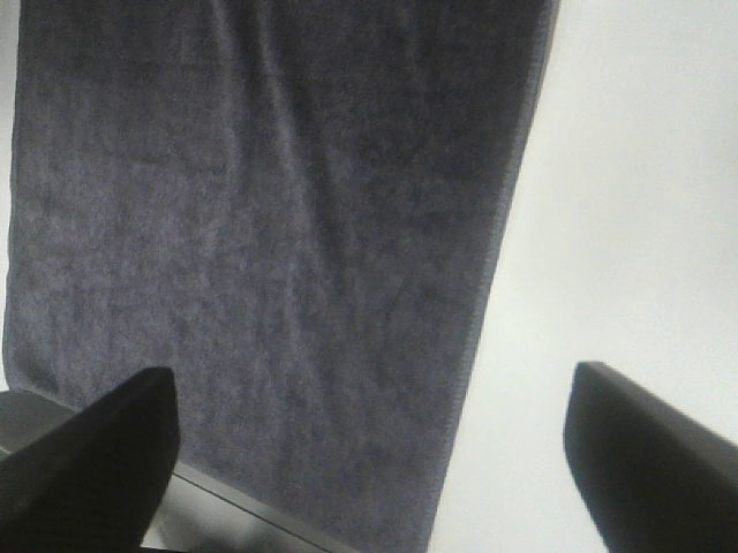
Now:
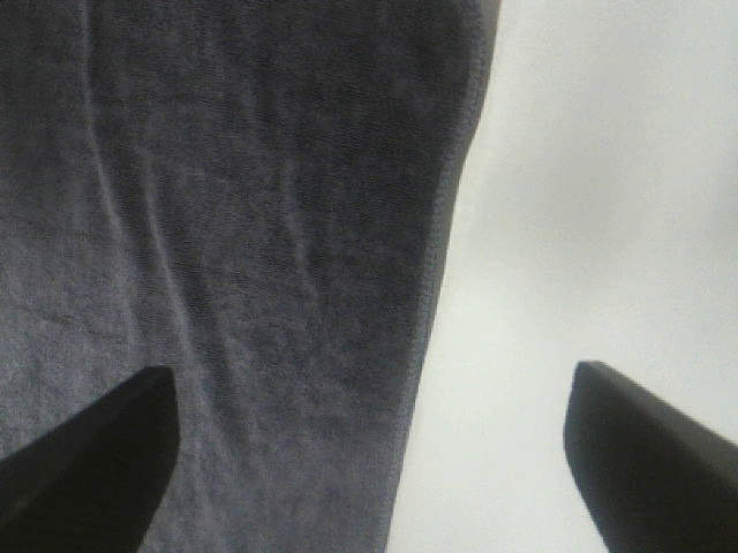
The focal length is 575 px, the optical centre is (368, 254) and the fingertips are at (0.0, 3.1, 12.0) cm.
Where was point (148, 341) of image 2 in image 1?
[249, 165]
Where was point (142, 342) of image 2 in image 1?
[243, 166]
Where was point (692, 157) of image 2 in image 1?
out of view
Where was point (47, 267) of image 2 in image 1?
[147, 107]
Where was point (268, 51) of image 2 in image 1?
out of view
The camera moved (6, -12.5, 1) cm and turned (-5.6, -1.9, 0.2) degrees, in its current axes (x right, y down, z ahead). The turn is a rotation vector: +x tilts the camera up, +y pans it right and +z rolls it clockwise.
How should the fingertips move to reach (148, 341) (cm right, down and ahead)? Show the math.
In image 1: (249, 165)
Lens distortion: small
With the camera's turn undone = (249, 165) rotated by (5.6, 1.9, -0.2) degrees = (266, 108)
Parallax in y = 108 − 341 = -233 px
Pixels from centre = 108 − 254 = -146 px
Depth = (focal length × move down − pixels from centre × move ahead) / parallax = (575 × (-12.5) − (-146) × 1) / (-233) = (-7187.5 − (-146)) / (-233) = -7041.5 / (-233) = 30.2 cm
Right of the camera = (x − centre x) × depth / focal length = (148 − 368) × 30.2 / 575 = -11.6 cm
Down from the camera = (y − centre y) × depth / focal length = (341 − 254) × 30.2 / 575 = 4.6 cm
From the fingertips = (right, down, depth) − fingertips = (-11.6, 4.6, 30.2) − (0.0, 3.1, 12.0) = (-11.6, 1.5, 18.2) cm
Between the fingers? no
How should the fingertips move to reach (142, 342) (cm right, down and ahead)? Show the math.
In image 1: (243, 166)
Lens distortion: small
With the camera's turn undone = (243, 166) rotated by (5.6, 1.9, -0.2) degrees = (260, 109)
Parallax in y = 109 − 342 = -233 px
Pixels from centre = 109 − 254 = -145 px
Depth = (focal length × move down − pixels from centre × move ahead) / parallax = (575 × (-12.5) − (-145) × 1) / (-233) = (-7187.5 − (-145)) / (-233) = -7042.5 / (-233) = 30.2 cm
Right of the camera = (x − centre x) × depth / focal length = (142 − 368) × 30.2 / 575 = -11.9 cm
Down from the camera = (y − centre y) × depth / focal length = (342 − 254) × 30.2 / 575 = 4.6 cm
From the fingertips = (right, down, depth) − fingertips = (-11.9, 4.6, 30.2) − (0.0, 3.1, 12.0) = (-11.9, 1.5, 18.2) cm
Between the fingers? no
